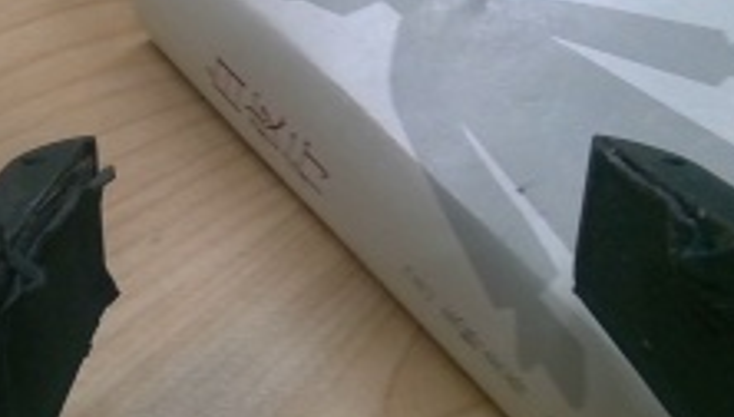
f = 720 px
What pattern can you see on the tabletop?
Wavy wood grain
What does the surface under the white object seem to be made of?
Light-coloured wood
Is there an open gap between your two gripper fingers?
Yes, your gripper fingers are spread apart.
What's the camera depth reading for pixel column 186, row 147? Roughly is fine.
The depth is 17 cm.
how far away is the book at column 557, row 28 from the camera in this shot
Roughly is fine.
Somewhere near 15 cm.
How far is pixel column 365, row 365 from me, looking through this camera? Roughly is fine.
Close to 15 cm.
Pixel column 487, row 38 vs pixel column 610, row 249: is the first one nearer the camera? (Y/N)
N
